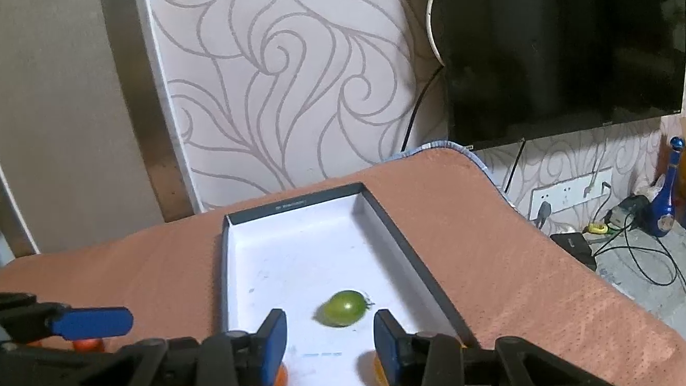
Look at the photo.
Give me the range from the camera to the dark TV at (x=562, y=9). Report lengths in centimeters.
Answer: around 54.6 centimeters
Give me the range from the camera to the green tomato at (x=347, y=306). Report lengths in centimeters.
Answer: around 30.7 centimeters
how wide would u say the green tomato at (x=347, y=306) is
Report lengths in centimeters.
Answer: around 3.7 centimeters
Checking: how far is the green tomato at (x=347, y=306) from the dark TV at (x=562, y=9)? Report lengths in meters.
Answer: around 0.691 meters
